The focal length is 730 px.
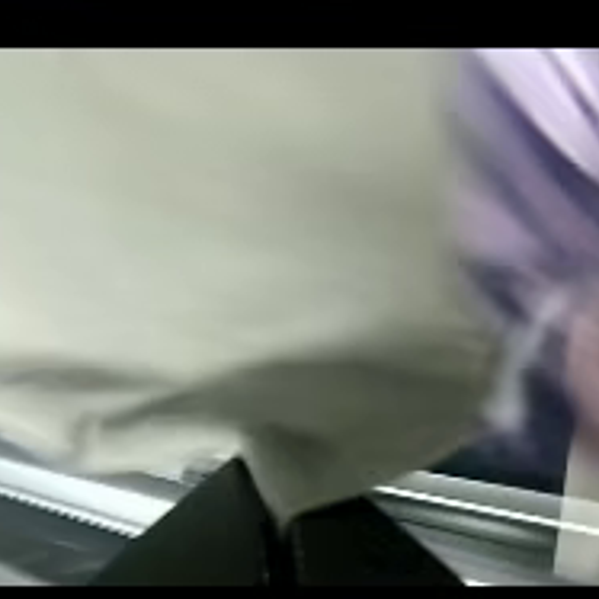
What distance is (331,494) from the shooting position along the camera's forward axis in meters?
0.129

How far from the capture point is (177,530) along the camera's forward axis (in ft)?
0.362

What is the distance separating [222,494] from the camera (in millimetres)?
126

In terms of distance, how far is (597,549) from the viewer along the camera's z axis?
0.642 ft

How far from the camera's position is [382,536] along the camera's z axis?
0.111 meters

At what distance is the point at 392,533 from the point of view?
0.371ft

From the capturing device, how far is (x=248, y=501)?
0.124 metres
